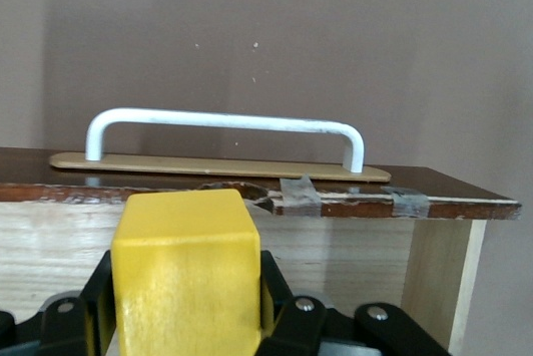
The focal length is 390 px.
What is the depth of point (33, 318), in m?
0.114
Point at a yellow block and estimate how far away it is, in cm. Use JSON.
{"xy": [184, 284], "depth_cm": 12.6}
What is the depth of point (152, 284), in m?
0.125
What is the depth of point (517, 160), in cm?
42.3
